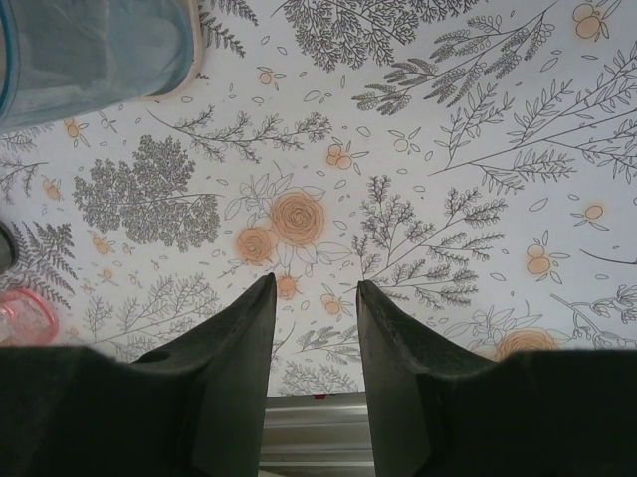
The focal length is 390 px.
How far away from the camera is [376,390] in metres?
0.098

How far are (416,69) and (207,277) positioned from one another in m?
0.212

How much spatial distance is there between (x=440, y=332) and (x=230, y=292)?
161 millimetres

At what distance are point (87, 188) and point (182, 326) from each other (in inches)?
5.38

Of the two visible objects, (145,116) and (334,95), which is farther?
(145,116)

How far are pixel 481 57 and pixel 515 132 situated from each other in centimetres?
4.5

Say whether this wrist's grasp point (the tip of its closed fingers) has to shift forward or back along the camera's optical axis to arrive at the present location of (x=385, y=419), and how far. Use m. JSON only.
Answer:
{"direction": "back", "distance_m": 0.065}

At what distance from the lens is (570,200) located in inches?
8.77

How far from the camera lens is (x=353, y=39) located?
223 millimetres

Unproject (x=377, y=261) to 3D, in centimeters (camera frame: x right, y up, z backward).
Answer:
(3.9, -1.7, -26.8)

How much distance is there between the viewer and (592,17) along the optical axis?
0.629 feet

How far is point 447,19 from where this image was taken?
208 millimetres

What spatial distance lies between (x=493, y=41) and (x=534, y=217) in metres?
0.102

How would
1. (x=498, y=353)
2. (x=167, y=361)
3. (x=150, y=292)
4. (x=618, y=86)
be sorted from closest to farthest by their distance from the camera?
(x=167, y=361) → (x=618, y=86) → (x=498, y=353) → (x=150, y=292)

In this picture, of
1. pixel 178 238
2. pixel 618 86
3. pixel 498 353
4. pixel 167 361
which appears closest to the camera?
pixel 167 361

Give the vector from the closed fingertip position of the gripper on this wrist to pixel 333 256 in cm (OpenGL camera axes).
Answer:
(1.1, 0.5, -12.6)

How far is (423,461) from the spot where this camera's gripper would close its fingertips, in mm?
88

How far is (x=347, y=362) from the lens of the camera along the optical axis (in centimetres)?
30.4

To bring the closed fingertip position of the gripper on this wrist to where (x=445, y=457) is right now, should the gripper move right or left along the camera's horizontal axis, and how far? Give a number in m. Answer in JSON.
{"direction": "right", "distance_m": 0.020}

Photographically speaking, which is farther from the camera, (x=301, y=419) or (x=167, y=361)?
(x=301, y=419)

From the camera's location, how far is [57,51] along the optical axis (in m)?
0.142

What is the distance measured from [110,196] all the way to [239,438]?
0.277m

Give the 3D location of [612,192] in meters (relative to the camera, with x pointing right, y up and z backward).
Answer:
(0.163, 0.025, -0.216)

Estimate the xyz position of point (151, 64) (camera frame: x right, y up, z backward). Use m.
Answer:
(-0.089, 0.091, -0.204)

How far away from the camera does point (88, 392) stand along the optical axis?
36mm

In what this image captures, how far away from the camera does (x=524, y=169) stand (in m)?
0.224

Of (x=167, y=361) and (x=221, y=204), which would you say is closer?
(x=167, y=361)
